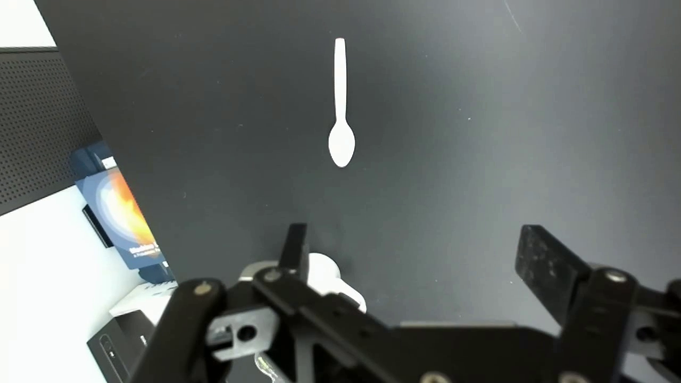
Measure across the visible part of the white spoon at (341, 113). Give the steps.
Real size ≈ 15.0 cm
Edges: (341, 38), (341, 167)
Apparent size = 167 - 38 = 129 px
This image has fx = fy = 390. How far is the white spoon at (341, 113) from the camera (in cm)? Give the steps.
Distance from the camera = focal length × real size / apparent size = 390 × 15.0 / 129 = 45.3 cm
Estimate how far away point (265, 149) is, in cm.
50.5
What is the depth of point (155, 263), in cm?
90.4
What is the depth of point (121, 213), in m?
0.86
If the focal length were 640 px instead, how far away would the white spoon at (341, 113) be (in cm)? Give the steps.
Distance from the camera = focal length × real size / apparent size = 640 × 15.0 / 129 = 74.4 cm
